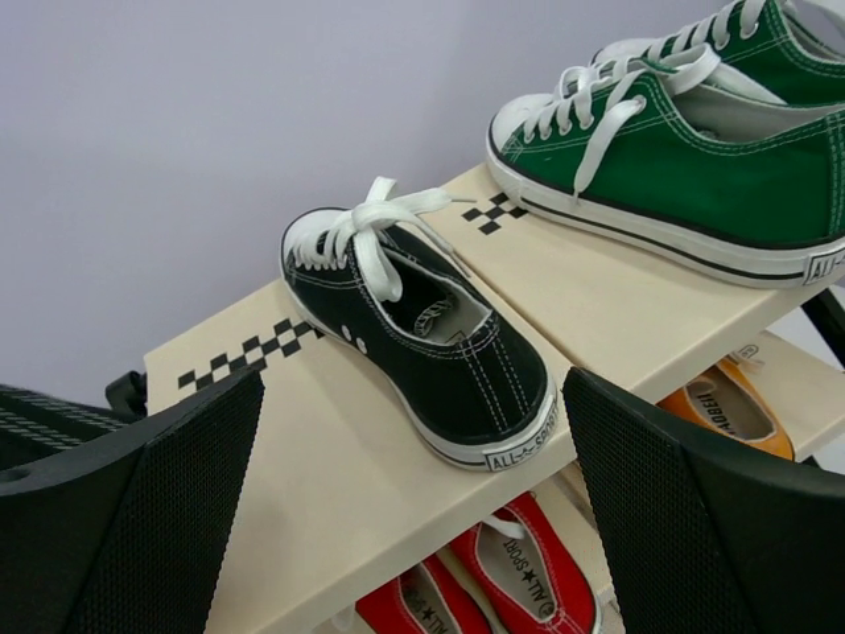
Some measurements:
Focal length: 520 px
<question>Suppose the planner flips the frame vertically. Which side, left or right, holds the green white-laced sneaker at (667,157)?
A. left B. right</question>
<answer>B</answer>
<question>After rotating the frame by 180°, which direction from the green white-laced sneaker at (667,157), right or left, would you look to find the checkered strip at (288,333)?
A. left B. right</question>
<answer>B</answer>
<question>Suppose the checkered strip stays put and the gripper edges left from the camera's view. Does the gap between them shrink?
A. no B. yes</question>
<answer>B</answer>
<question>Does the black sneaker at (473,386) fall short of being as far from the camera as the checkered strip?
A. no B. yes</question>
<answer>B</answer>
